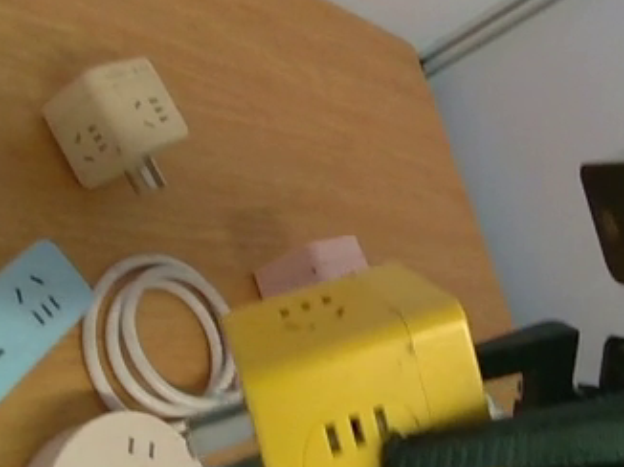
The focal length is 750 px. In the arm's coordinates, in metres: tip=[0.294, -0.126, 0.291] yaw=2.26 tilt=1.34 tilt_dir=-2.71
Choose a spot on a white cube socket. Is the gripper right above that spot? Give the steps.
White cube socket: at (115, 115)
Spot straight below the gripper: below the picture
Gap right in the picture ≈ 0.076 m
Gap up in the picture ≈ 0.265 m
Picture right, in the arm's axes = (cos(yaw), sin(yaw)) = (cos(2.26), sin(2.26)) = (-0.636, 0.772)
Picture up, in the arm's axes = (-sin(yaw), cos(yaw)) = (-0.772, -0.636)
Move = gap right × picture right + gap up × picture up = 0.076 × (-0.636, 0.772) + 0.265 × (-0.772, -0.636) = (-0.253, -0.110) m
New position = tip + move = (0.294, -0.126) + (-0.253, -0.110) = (0.041, -0.236) m
Distance to move = √((-0.253)² + (-0.110)²) = 0.276 m
Lined up (within 0.02 m)? 0.276 ≥ 0.02, so no
